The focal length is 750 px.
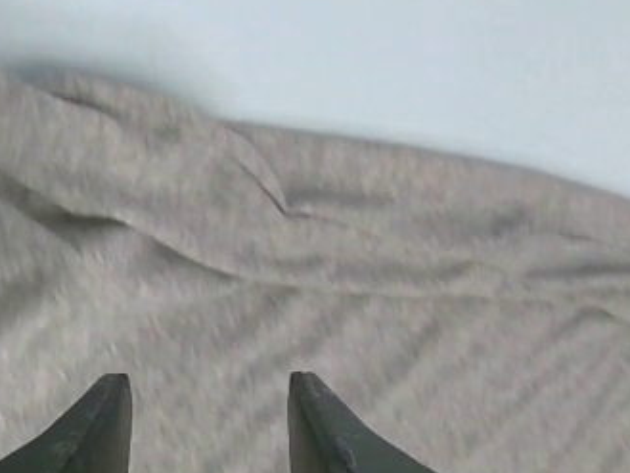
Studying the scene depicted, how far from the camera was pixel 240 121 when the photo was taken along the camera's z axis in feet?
0.95

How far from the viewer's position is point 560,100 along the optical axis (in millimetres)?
395

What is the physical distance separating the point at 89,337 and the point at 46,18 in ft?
0.36

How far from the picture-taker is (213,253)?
0.905 ft

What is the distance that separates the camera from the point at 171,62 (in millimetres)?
274

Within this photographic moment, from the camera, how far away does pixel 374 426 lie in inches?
13.33

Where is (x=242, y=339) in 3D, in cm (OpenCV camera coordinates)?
(-2.9, 4.2, 29.6)

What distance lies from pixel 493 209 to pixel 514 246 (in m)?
0.02

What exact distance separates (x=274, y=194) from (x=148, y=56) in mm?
70

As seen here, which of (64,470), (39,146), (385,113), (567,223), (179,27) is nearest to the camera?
(64,470)

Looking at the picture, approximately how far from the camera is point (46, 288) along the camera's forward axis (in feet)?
0.76

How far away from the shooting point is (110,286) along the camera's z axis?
0.24m

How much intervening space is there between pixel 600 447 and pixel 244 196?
276 mm

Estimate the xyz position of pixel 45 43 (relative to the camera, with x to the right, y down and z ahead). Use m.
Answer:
(-0.091, -0.066, 0.246)

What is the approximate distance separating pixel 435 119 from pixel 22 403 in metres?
0.22

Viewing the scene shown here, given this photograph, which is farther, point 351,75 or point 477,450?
point 477,450

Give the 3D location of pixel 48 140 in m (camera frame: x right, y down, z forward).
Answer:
(-0.084, -0.031, 0.230)

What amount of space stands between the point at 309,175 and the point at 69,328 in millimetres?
117

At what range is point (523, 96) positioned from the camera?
0.38 meters

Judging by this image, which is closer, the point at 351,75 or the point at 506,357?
the point at 351,75

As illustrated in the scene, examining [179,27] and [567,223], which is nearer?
[179,27]

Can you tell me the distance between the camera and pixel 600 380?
1.400 feet

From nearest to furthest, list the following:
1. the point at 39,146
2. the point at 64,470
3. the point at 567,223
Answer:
the point at 64,470, the point at 39,146, the point at 567,223
